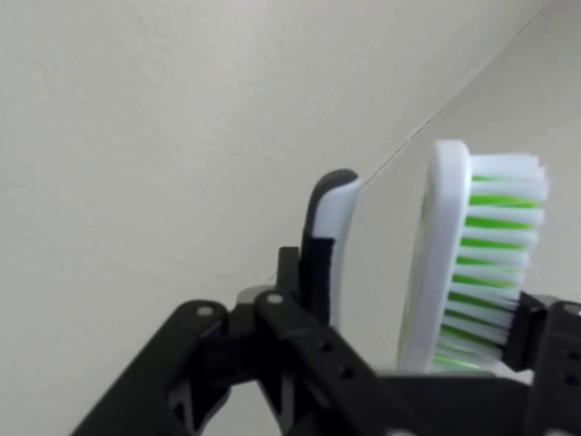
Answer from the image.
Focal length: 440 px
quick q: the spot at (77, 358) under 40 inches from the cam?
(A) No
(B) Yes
B

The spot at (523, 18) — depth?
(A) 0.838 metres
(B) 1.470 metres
A

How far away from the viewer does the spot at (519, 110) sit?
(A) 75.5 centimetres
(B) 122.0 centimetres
A

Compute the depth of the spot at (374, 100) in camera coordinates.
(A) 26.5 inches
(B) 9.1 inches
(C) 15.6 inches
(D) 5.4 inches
A

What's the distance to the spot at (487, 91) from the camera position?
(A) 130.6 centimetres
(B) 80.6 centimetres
B

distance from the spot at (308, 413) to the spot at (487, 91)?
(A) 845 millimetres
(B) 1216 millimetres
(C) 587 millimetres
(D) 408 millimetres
A

